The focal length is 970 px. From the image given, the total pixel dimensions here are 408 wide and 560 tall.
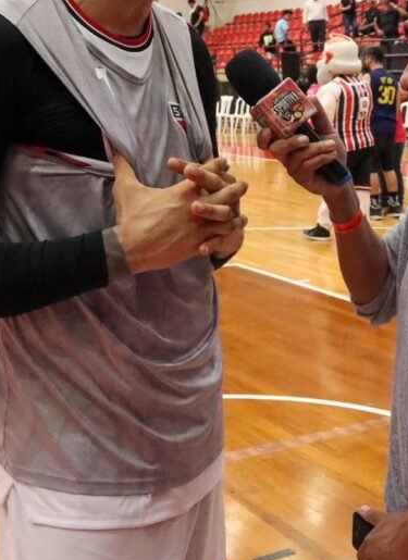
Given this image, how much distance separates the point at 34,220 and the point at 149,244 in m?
0.20

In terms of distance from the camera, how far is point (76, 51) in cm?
143

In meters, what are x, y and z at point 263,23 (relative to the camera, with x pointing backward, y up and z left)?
(-22.79, 6.05, -1.41)

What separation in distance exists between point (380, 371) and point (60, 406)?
375 centimetres

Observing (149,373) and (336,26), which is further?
(336,26)

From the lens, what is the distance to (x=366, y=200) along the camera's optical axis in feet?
30.3

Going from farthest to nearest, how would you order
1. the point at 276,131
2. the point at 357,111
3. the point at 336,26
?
1. the point at 336,26
2. the point at 357,111
3. the point at 276,131

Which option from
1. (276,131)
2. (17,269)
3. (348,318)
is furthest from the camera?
(348,318)

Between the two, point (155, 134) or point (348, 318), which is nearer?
point (155, 134)

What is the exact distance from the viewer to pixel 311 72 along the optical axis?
14903mm

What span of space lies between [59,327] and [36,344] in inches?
1.8

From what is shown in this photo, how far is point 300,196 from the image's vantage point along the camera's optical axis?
1140cm

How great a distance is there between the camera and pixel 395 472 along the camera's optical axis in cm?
154

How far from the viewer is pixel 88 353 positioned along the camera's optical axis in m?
1.46

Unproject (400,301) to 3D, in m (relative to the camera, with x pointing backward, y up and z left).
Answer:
(-1.55, -0.04, -0.32)

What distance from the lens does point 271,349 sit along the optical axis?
18.1 ft

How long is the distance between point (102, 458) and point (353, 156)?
280 inches

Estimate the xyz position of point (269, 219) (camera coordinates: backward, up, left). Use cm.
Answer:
(-981, 62, -66)

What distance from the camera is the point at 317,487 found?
3.73 m

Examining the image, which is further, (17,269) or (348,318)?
(348,318)

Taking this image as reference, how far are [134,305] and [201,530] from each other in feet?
1.49

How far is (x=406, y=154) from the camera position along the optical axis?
15.1m

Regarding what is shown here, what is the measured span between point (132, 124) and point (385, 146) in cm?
822
